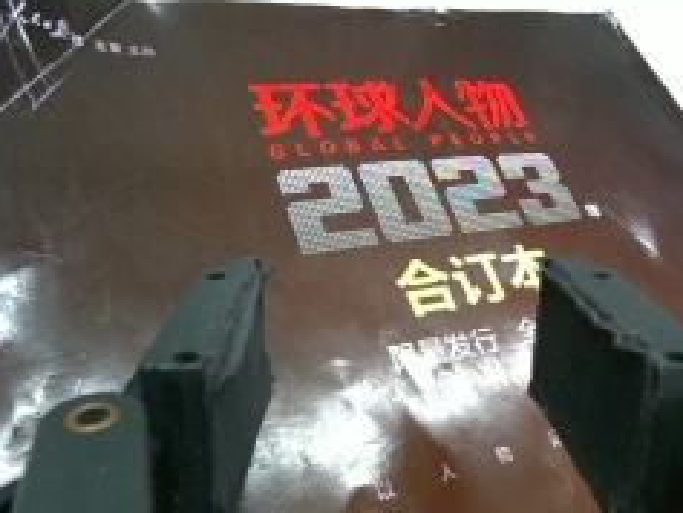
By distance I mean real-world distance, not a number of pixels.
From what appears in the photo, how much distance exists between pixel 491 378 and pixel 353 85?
0.08 meters

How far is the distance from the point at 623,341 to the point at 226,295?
0.05m

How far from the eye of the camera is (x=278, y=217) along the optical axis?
0.442 ft

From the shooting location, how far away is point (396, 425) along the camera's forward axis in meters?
0.12

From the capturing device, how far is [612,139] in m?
0.18

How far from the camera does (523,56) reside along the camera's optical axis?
0.19 metres

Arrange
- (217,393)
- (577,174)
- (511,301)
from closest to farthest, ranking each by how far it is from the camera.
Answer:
(217,393)
(511,301)
(577,174)

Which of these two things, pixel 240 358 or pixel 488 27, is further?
pixel 488 27

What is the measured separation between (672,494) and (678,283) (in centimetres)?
10.0

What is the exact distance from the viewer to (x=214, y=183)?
135mm

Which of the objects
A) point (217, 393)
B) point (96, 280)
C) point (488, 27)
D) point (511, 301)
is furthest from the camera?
point (488, 27)

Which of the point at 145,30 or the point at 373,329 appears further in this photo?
the point at 145,30

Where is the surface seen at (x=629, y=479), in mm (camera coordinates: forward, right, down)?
(73, 34, 26)

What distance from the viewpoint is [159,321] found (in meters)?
0.11

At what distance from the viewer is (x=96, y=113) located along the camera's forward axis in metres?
0.13

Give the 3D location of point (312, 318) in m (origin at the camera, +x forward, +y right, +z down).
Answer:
(0.123, -0.006, 0.012)

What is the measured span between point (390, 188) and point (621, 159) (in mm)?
76

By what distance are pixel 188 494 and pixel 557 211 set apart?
0.398ft

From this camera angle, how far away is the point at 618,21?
0.22 m

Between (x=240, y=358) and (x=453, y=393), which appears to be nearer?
(x=240, y=358)

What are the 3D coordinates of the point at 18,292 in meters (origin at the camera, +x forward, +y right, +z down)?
(0.108, -0.055, 0.006)

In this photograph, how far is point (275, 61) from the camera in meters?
0.16
